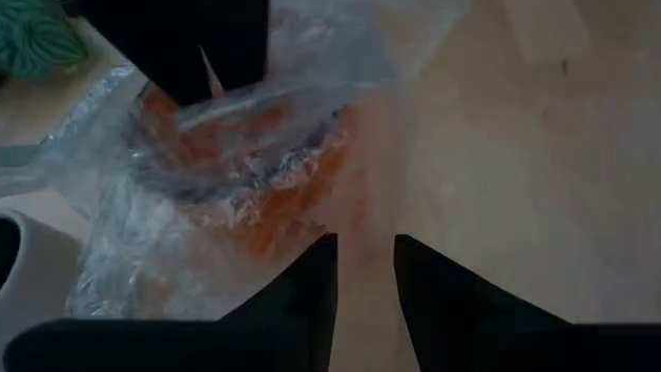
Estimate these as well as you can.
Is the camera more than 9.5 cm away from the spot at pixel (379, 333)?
yes
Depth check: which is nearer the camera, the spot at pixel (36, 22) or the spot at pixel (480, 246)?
the spot at pixel (480, 246)
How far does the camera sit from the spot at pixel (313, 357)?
6.1 cm
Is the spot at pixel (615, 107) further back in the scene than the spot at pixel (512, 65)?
no
